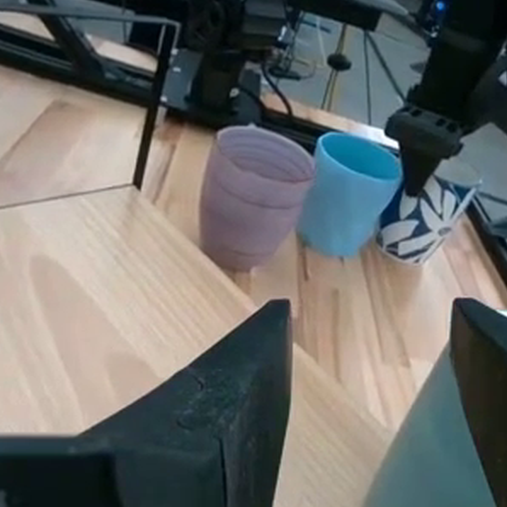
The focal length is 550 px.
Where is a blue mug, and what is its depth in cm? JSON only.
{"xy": [347, 179], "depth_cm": 50.3}
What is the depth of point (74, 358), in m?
0.302
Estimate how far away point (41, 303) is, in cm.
32.2
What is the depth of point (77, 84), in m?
0.654
